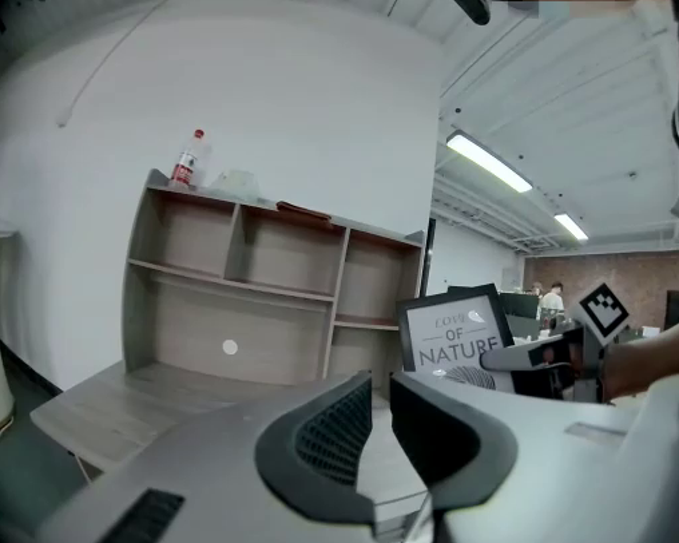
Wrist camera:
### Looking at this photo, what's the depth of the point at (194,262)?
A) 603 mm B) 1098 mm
A

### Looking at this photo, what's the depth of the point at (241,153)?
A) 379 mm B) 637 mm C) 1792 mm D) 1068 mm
B

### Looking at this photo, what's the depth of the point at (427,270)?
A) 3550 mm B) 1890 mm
A

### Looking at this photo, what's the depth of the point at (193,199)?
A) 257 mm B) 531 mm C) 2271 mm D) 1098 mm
B

